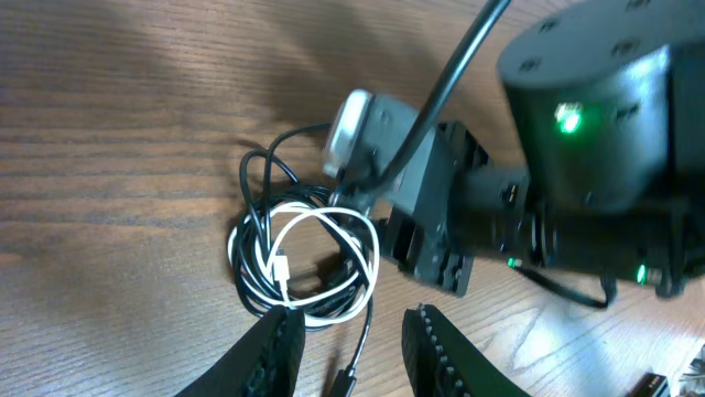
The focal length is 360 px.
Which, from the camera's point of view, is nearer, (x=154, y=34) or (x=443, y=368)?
(x=443, y=368)

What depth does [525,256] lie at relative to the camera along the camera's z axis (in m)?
0.18

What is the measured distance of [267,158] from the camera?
27.1 cm

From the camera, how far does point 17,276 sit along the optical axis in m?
0.19

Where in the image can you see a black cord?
(252, 221)

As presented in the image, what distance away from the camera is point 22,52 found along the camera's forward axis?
0.20 m

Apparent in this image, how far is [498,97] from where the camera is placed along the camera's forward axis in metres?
0.46

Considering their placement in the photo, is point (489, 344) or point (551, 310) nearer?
point (489, 344)

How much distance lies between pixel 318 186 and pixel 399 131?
0.12 m

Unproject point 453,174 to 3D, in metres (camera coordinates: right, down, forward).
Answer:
(0.058, -0.014, 0.210)

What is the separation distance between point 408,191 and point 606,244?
90mm

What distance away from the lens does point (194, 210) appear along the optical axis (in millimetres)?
241

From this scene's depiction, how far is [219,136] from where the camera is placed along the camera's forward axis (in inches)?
10.12

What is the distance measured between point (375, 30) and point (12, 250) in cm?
32.6

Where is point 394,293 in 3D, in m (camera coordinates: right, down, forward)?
(0.036, 0.086, 0.326)

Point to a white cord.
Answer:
(289, 238)

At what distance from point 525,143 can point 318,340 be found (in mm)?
215

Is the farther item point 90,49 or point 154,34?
point 154,34

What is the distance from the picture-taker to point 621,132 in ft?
0.37
